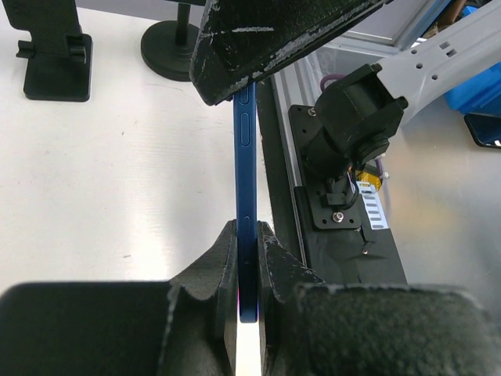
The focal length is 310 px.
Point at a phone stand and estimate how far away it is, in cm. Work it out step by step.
Pixel: (54, 48)
Edge pixels: (19, 50), (91, 50)
Size in the image = 91 - 19 = 72 px
Physical size ≈ 8.3 cm
Depth = focal length * physical size / size in the image = 310 * 8.3 / 72 = 35.7 cm
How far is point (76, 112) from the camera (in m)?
0.374
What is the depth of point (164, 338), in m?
0.033
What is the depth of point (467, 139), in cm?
56.4
